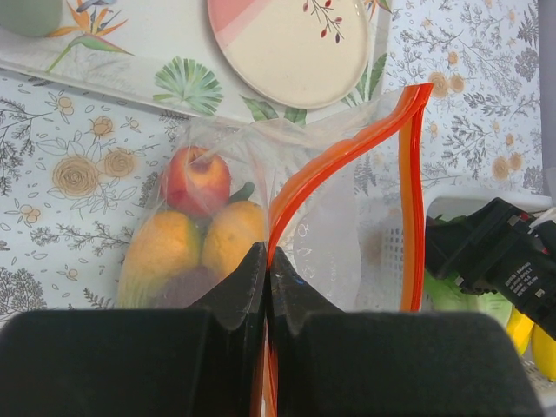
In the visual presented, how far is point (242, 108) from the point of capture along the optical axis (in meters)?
0.383

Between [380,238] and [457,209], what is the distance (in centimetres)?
9.8

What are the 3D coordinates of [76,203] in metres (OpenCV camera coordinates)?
(-0.188, -0.008, 0.326)

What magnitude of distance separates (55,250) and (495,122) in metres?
0.642

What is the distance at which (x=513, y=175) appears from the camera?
1.858 feet

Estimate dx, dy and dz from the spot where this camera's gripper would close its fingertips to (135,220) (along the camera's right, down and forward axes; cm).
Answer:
(-13.7, -0.9, 19.6)

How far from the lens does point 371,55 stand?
44.9 cm

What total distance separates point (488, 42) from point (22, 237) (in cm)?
69.5

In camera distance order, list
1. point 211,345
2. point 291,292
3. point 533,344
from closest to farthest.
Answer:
point 211,345 → point 291,292 → point 533,344

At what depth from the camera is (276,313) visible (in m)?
0.077

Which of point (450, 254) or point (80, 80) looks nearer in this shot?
point (80, 80)

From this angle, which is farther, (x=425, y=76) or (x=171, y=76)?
(x=425, y=76)

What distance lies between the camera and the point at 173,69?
0.354 m

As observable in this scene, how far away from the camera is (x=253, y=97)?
0.387m

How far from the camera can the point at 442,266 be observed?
0.349m

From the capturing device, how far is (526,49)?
580 mm

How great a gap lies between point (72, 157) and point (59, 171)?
1.8 cm

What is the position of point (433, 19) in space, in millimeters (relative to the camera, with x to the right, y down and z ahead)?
(242, -286, 501)

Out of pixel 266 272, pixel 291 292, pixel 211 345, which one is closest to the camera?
pixel 211 345

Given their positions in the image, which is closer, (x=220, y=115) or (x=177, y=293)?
(x=177, y=293)

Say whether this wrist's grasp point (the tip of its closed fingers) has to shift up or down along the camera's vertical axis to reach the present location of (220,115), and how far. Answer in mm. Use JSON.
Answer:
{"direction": "up", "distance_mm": 124}

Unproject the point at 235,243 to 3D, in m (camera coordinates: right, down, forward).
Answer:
(-0.030, 0.027, 0.294)

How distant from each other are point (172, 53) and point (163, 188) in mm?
144

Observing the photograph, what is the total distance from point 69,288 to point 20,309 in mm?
42

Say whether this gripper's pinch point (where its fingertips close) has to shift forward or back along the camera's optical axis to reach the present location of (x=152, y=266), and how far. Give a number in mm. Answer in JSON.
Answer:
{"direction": "forward", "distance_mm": 132}

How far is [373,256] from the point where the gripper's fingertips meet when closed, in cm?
34.1

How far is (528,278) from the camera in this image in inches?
12.08
